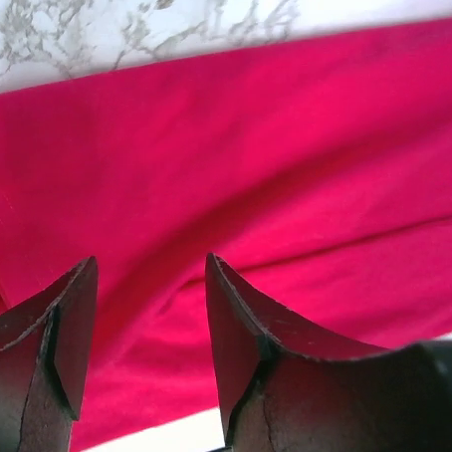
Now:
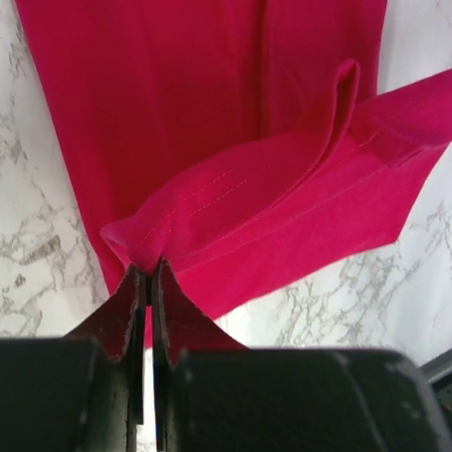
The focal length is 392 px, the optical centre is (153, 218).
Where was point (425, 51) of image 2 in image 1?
out of view
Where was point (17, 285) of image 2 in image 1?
[160, 6]
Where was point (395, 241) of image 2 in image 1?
out of view
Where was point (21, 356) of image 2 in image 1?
on the gripper
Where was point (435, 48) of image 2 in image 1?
out of view
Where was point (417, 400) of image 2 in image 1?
on the gripper
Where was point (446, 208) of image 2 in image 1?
out of view
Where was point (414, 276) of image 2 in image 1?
out of view
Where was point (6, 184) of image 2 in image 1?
out of view
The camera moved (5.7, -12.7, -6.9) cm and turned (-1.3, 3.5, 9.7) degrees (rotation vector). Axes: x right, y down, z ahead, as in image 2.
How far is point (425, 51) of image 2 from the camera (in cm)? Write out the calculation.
Match in image 1: out of view, so can't triangulate
Depth ≈ 29.5 cm
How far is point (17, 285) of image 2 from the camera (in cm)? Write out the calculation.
Match in image 1: (160, 6)
Lens distortion: small
Without the rotation = (160, 6) rotated by (1.3, -3.5, -9.7) degrees = (99, -2)
Parallax in y = -2 − 285 = -287 px
Pixels from centre = -2 − 218 = -220 px
Depth = (focal length × move down − pixels from centre × move ahead) ÷ parallax = (392 × (-12.7) − (-220) × (-6.9)) ÷ (-287) = (-4978.4 − 1518) ÷ (-287) = -6496.4 ÷ (-287) = 22.6 cm
